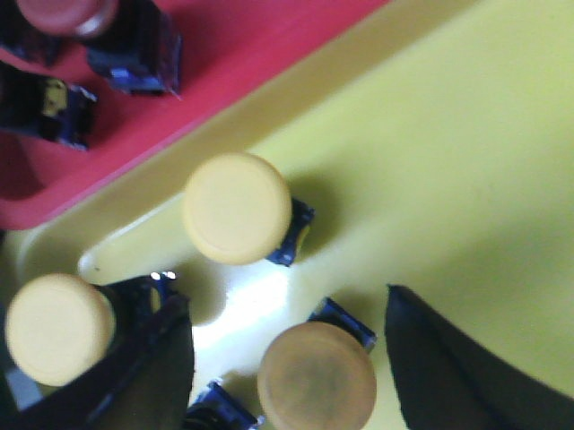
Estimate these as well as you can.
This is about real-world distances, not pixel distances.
- what is distance between pixel column 21, row 216 and pixel column 67, row 317
- around 84 millimeters
- Who is nearer to the camera, pixel column 522, row 235 or pixel column 104, row 253?
- pixel column 522, row 235
- Looking at this photo, is pixel column 304, row 327 or pixel column 21, row 216 farther from where the picture was taken?
- pixel column 21, row 216
- What is the distance between the camera and pixel column 456, row 318?
- around 204 millimeters
- Report the depth value at pixel column 67, row 317.
- around 154 millimeters
- Estimate, in the real 3D scene, the distance from pixel column 387, row 205 to pixel column 456, row 318.
- around 60 millimeters
- Judging from the image, how far is pixel column 522, row 235 from pixel column 104, row 253?
- around 208 millimeters
- Say whether pixel column 387, row 205 is located less than 300 millimeters from the camera that shot this. Yes or no?
- yes
